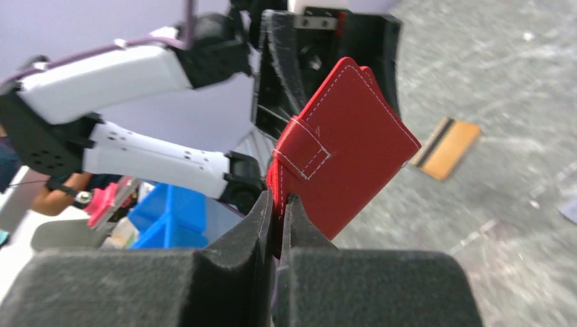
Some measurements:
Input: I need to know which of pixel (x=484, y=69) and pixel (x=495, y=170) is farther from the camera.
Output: Pixel (x=484, y=69).
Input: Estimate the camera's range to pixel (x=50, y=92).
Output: ~32.6 centimetres.
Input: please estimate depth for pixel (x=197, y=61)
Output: ~31.4 centimetres.
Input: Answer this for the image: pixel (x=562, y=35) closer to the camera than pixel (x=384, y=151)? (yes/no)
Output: No.
